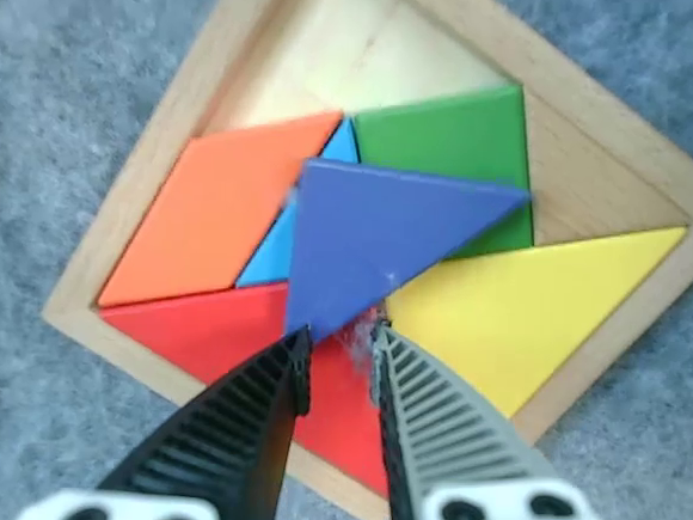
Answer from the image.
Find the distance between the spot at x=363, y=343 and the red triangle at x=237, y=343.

About 32 millimeters

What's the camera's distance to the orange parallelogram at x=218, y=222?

About 124 millimeters

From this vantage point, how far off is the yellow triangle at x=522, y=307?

About 125 millimeters

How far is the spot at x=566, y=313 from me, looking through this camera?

About 125 millimeters

